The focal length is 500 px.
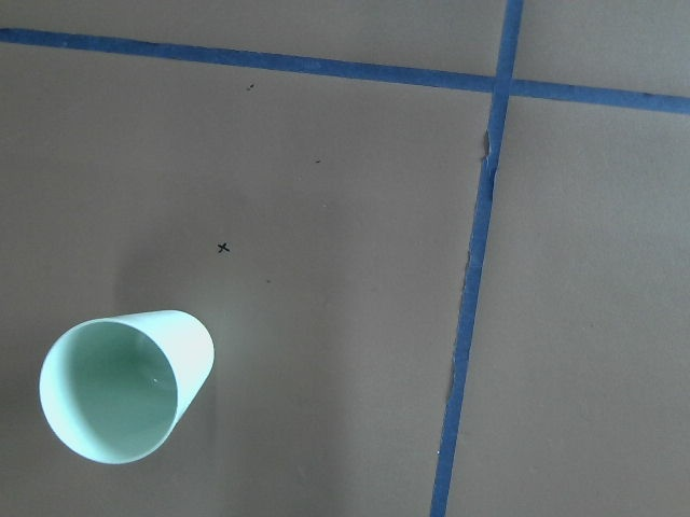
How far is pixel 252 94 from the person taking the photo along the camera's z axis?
321mm

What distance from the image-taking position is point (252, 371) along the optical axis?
13.19 inches

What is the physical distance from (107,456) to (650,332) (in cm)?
32.7

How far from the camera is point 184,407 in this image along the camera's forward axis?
0.270m

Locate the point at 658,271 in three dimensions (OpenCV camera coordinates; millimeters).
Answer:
(195, 9, 311)

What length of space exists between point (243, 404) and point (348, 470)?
8.4cm

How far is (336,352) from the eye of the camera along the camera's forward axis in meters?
0.330

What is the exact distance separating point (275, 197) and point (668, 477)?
313mm

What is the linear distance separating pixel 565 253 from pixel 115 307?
0.978 feet

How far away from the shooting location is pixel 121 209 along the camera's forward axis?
0.333m

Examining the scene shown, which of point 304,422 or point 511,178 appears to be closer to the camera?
point 511,178

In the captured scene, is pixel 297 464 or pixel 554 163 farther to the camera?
pixel 297 464

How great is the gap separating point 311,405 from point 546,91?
0.251 m

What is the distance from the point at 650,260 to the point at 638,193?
0.140 feet

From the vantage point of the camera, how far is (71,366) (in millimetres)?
277

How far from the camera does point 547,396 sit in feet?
1.058

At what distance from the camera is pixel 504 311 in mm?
320

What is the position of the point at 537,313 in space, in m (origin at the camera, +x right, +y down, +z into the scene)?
(0.122, 0.037, 0.319)

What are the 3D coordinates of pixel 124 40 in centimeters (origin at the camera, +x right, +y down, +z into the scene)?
(-14.5, -14.1, 32.4)

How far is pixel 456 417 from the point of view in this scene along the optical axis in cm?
32.8
